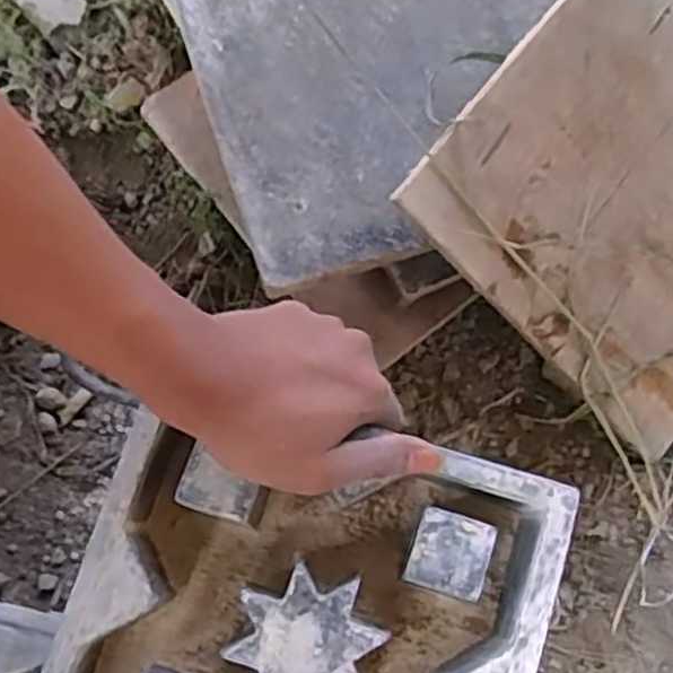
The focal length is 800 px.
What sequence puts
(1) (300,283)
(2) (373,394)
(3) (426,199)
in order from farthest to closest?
1. (1) (300,283)
2. (3) (426,199)
3. (2) (373,394)

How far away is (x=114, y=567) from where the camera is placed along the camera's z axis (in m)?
0.40

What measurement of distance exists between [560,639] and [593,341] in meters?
0.20

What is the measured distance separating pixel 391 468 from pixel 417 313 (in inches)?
6.55

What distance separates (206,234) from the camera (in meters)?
0.57

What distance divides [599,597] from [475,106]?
0.32 m

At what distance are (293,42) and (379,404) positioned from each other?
26.5 cm

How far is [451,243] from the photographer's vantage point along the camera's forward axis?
18.06 inches

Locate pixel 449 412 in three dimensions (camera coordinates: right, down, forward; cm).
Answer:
(7.9, 5.3, 54.6)

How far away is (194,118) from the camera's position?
22.77 inches

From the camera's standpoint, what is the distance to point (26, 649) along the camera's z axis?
430 millimetres

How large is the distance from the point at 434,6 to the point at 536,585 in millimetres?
372

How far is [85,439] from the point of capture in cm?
55.2

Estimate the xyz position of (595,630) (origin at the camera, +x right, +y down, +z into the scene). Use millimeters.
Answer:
(169, 192, 508)

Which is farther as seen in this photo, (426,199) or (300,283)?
(300,283)

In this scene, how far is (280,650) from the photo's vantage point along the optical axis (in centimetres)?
38.5

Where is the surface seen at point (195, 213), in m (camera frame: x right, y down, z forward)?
(-0.098, -0.086, 0.578)

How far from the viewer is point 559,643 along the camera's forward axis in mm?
510

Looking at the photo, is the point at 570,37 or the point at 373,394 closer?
the point at 373,394

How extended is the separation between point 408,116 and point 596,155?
0.12m

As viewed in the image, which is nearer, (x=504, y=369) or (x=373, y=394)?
(x=373, y=394)

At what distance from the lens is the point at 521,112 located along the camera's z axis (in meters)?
0.47

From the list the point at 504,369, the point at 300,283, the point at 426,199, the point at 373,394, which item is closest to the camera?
the point at 373,394
